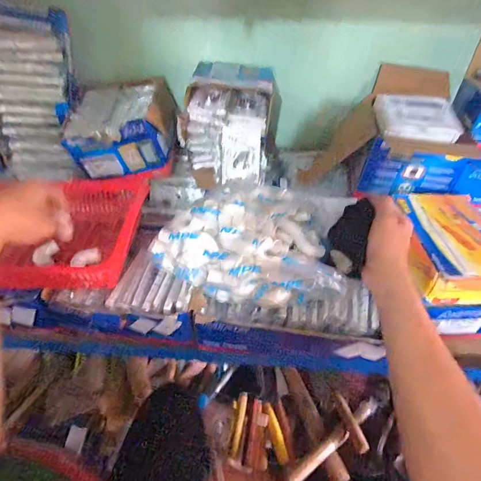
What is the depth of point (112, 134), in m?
0.604
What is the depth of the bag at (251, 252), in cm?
48.2
